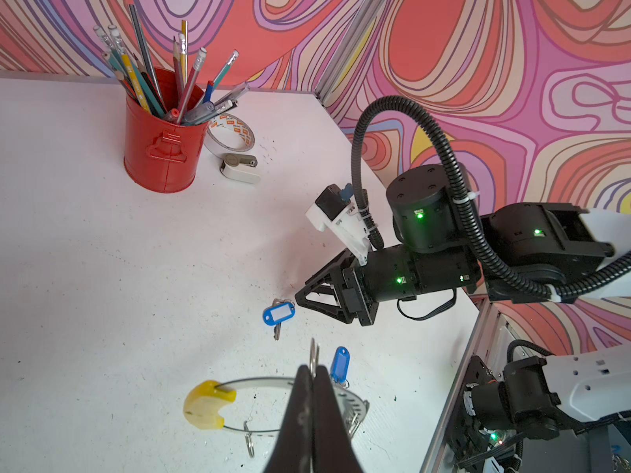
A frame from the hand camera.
how far is it pixel column 389, row 293 to pixel column 536, row 26
A) 23 inches
B) 46 inches
C) 92 inches
A
Can you tell me which is farther away, pixel column 536, row 26 or pixel column 389, row 293?
A) pixel column 536, row 26
B) pixel column 389, row 293
A
Work out how far pixel column 193, row 278 is from the camera's viewpoint.
A) 13 inches
B) 6 inches
A
If I'm looking through this camera, how far away is pixel column 344, row 193?
A) 4 inches
B) 22 inches
C) 12 inches
D) 7 inches
C
Camera distance of pixel column 254, row 342?
A) 24 inches
B) 13 inches
C) 7 inches
B
